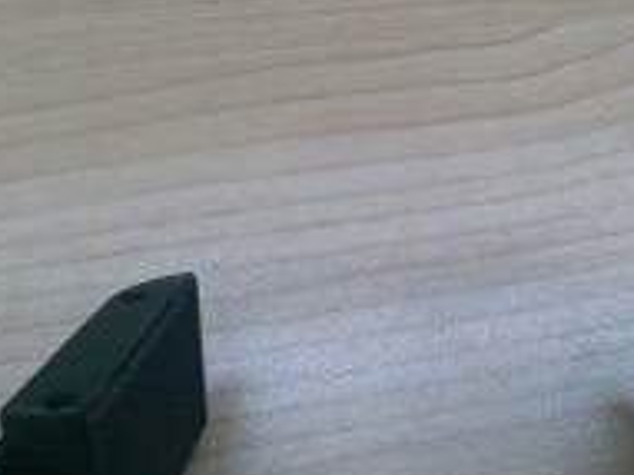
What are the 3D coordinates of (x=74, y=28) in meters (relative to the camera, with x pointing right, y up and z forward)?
(-0.050, 0.043, 0.157)

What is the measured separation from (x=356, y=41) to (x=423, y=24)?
0.01 metres

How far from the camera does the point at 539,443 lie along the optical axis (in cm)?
10.6

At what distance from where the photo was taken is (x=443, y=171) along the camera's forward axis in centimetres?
13.4

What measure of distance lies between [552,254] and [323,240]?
40 mm

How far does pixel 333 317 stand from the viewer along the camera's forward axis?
0.390ft

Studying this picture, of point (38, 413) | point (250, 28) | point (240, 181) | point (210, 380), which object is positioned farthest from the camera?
point (250, 28)

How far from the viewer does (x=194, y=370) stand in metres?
0.09

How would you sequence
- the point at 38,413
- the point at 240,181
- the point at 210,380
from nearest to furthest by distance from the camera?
the point at 38,413, the point at 210,380, the point at 240,181

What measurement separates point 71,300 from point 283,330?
0.119 feet

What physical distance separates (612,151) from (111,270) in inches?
3.71

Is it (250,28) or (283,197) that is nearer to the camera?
(283,197)

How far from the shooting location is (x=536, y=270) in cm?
12.2

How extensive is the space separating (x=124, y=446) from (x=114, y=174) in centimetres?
7.4

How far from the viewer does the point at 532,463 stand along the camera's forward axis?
0.10m

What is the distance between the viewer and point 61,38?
0.510 feet

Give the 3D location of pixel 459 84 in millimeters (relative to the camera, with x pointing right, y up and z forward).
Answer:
(29, 30, 145)

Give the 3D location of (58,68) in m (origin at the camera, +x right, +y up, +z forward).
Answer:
(-0.052, 0.034, 0.151)

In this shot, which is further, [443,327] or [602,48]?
[602,48]

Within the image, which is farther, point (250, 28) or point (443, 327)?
point (250, 28)

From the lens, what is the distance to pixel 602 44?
14.9 centimetres

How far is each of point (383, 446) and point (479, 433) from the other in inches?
0.59

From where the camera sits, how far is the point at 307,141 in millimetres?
139
